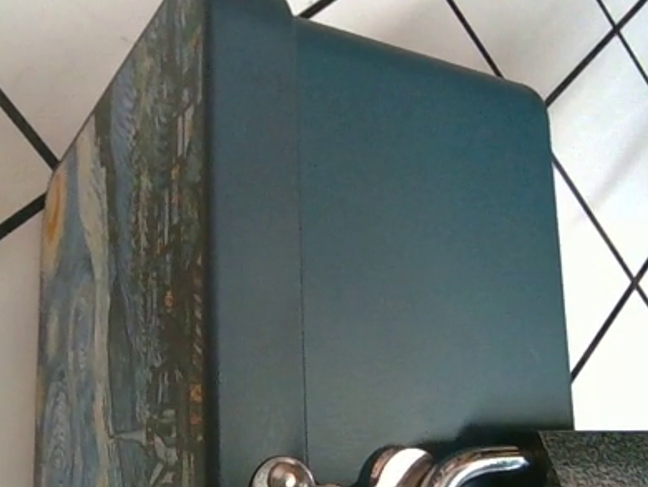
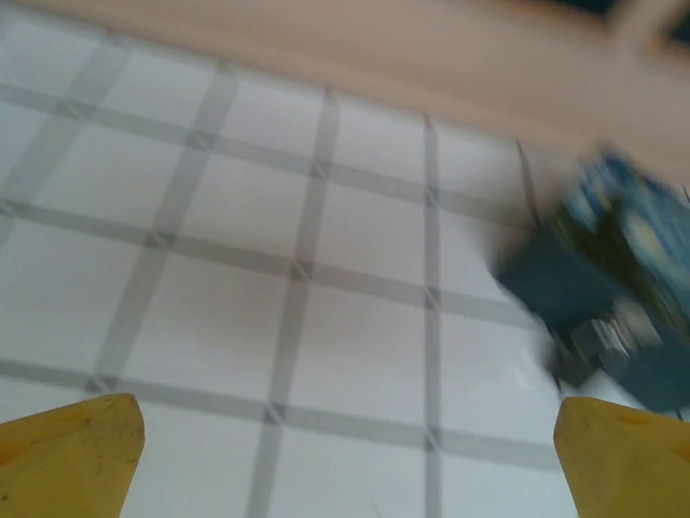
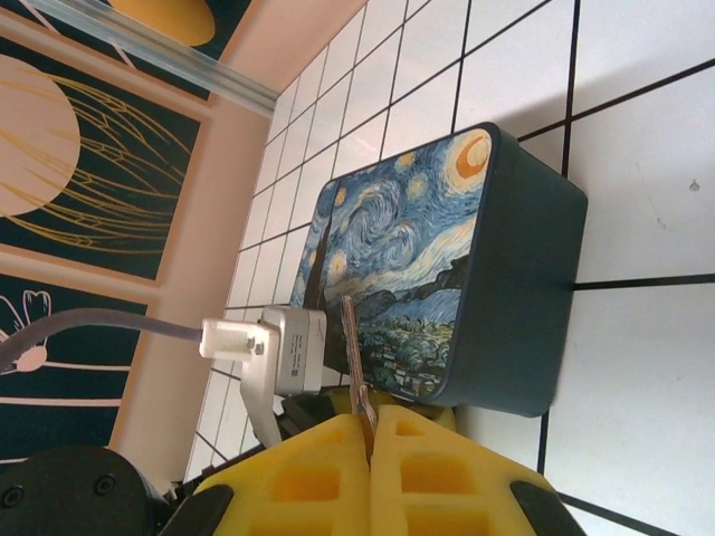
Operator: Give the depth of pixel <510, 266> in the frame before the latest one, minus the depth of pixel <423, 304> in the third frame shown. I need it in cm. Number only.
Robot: 12.7
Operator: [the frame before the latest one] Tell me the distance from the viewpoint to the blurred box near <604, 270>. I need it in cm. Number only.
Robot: 28.0
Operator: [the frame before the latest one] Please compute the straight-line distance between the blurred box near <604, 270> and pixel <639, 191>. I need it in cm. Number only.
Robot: 8.6
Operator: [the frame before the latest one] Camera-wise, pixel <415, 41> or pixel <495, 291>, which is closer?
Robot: pixel <495, 291>
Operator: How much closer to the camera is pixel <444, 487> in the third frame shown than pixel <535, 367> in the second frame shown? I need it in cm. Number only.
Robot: 23.7
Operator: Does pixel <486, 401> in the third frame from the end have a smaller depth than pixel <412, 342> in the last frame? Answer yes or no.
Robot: Yes
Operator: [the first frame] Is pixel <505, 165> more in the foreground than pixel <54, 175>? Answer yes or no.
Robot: Yes
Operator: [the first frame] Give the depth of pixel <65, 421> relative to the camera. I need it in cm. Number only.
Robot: 14.9
